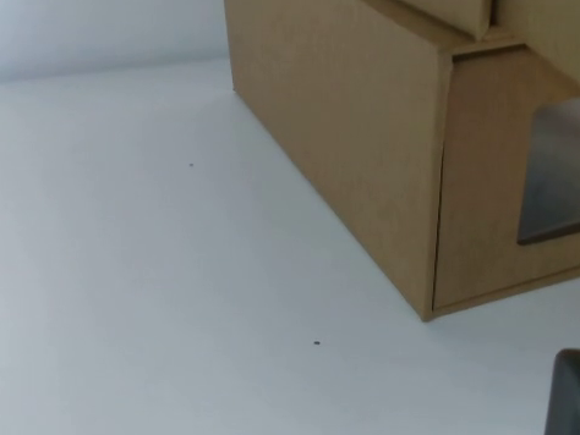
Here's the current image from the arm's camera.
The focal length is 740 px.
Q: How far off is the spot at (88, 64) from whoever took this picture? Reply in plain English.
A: The range from the camera to the spot at (88, 64) is 24.9 in.
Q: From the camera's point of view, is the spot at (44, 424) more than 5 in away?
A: Yep.
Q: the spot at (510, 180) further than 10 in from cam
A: Yep.
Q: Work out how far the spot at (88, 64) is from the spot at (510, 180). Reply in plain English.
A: A straight line from the spot at (88, 64) to the spot at (510, 180) would be 16.6 in long.
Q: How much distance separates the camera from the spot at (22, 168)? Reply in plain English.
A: The distance from the camera to the spot at (22, 168) is 19.3 in.
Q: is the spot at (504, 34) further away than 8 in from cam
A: Yep.
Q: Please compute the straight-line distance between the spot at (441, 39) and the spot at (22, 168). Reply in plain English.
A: The 3D distance between the spot at (441, 39) and the spot at (22, 168) comes to 12.2 in.
